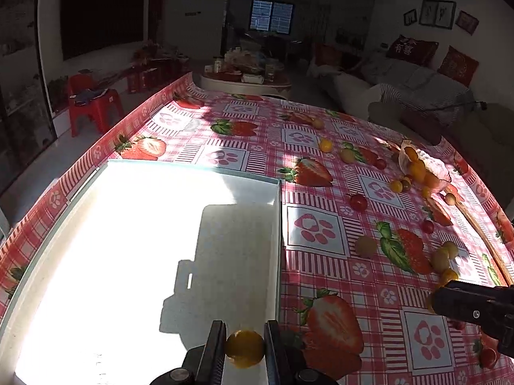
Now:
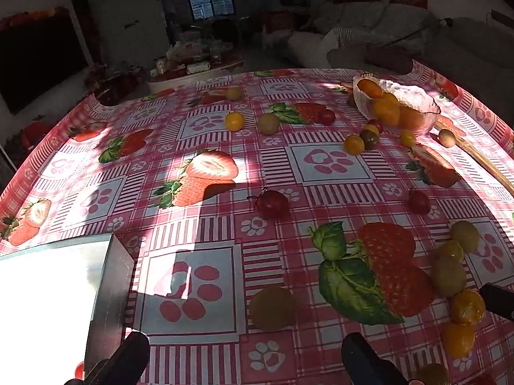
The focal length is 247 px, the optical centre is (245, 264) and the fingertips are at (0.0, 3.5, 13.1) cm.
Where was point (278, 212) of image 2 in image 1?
[361, 208]
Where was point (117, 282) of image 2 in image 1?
[278, 211]
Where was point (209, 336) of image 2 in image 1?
[331, 253]
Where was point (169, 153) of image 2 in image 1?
[280, 149]
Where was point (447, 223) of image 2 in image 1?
[440, 242]
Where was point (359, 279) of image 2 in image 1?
[398, 250]
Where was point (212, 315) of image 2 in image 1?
[331, 244]
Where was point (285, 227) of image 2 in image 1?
[362, 216]
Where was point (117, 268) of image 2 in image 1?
[279, 202]
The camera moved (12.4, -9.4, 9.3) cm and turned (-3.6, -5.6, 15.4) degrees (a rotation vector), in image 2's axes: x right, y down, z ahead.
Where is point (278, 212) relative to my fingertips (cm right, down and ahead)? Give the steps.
In image 1: (361, 208)
Lens distortion: too large to triangulate
Estimated depth ~ 16.9 cm
Right of the camera = (x - centre x) * depth / focal length = (278 - 245) * 16.9 / 247 = 2.3 cm
Down from the camera = (y - centre y) * depth / focal length = (212 - 264) * 16.9 / 247 = -3.6 cm
Offset = (right, down, depth) - fingertips = (2.3, -3.6, 16.9) - (0.0, 3.5, 13.1) = (2.3, -7.1, 3.8) cm
Would closing now pinch that exact spot? no
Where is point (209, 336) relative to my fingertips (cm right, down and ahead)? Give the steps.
In image 1: (331, 253)
Lens distortion: small
Corrected for the turn = (331, 253) rotated by (3.6, 5.6, -15.4) degrees = (351, 210)
Shift in x = 351 - 209 = 142 px
Pixels from centre = 351 - 245 = 106 px
Depth = (focal length * move right - pixels from centre * move ahead) / shift = (247 * 12.4 - 106 * 9.3) / 142 = (3062.8 - 985.8) / 142 = 2077 / 142 = 14.6 cm
Right of the camera ~ -2.2 cm
Down from the camera ~ 4.4 cm
Offset = (right, down, depth) - fingertips = (-2.2, 4.4, 14.6) - (0.0, 3.5, 13.1) = (-2.2, 0.9, 1.5) cm
Would closing now pinch that exact spot? maybe
